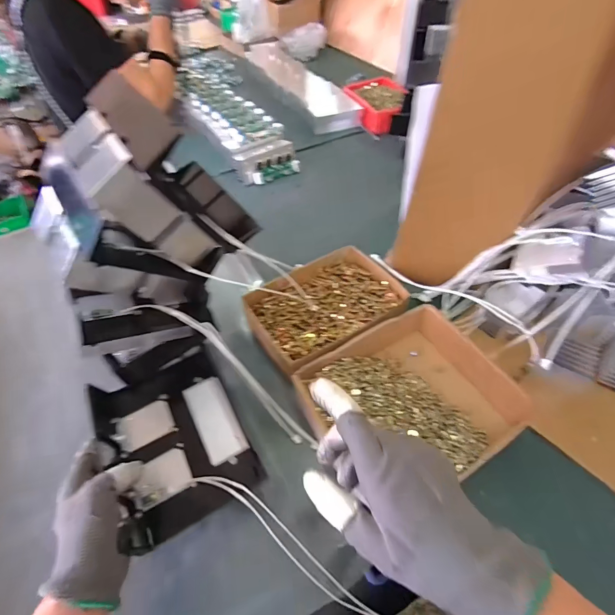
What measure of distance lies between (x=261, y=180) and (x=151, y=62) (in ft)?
1.523

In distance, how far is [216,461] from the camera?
0.364 m

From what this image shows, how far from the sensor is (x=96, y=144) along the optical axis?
0.317m

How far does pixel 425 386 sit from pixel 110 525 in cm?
36.8

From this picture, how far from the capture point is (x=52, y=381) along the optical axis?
475 mm

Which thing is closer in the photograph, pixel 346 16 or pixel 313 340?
pixel 313 340

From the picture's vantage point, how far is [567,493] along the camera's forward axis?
38.3 centimetres

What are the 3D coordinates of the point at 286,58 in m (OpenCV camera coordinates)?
(-0.073, -0.857, 1.228)

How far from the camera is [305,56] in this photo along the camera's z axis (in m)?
1.360

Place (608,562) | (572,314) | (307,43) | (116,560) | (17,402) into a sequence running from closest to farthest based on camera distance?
(116,560) → (608,562) → (572,314) → (17,402) → (307,43)

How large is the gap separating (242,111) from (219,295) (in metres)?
0.602

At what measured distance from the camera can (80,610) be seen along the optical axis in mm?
249

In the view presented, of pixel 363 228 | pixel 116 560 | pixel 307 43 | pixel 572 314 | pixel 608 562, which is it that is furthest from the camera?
pixel 307 43

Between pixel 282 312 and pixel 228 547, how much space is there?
11.54 inches

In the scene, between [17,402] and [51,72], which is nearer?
[17,402]

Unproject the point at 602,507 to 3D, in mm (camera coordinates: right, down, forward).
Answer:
(305, 208, 372)

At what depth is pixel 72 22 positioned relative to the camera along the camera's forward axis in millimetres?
787

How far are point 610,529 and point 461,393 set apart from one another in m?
0.183

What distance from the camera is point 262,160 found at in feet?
2.523

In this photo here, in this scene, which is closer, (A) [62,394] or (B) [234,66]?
(A) [62,394]

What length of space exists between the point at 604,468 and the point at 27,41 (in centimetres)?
130.9

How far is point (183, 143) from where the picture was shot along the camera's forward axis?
904 millimetres

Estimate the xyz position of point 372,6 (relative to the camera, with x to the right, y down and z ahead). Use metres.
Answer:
(0.240, -1.127, 1.343)
